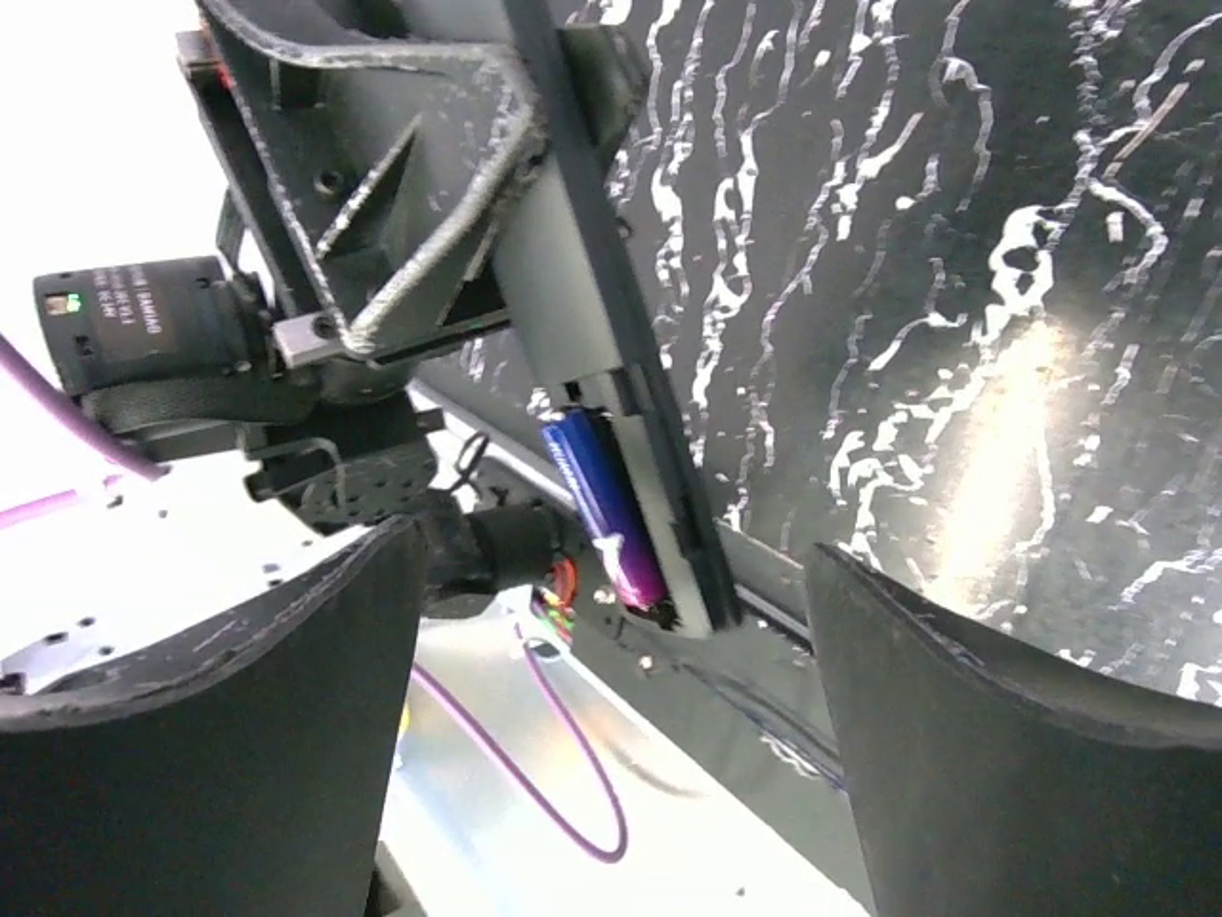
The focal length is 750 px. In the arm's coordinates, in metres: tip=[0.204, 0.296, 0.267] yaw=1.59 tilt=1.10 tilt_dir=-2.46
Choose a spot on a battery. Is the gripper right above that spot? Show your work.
Battery: at (579, 440)
Going straight down, the gripper lands at: (628, 560)
Gap right in the image ≈ -0.004 m
Gap up in the image ≈ 0.025 m
Image right, in the arm's axes = (cos(yaw), sin(yaw)) = (cos(1.59), sin(1.59)) = (-0.019, 1.000)
Image up, in the arm's axes = (-sin(yaw), cos(yaw)) = (-1.000, -0.019)
Move = gap right × image right + gap up × image up = -0.004 × (-0.019, 1.000) + 0.025 × (-1.000, -0.019) = (-0.025, -0.004) m
Target = tip + move = (0.204, 0.296) + (-0.025, -0.004) = (0.179, 0.292) m
Length of the move = √((-0.025)² + (-0.004)²) = 0.025 m
Lined up (within 0.02 m)? 0.025 ≥ 0.02, so no
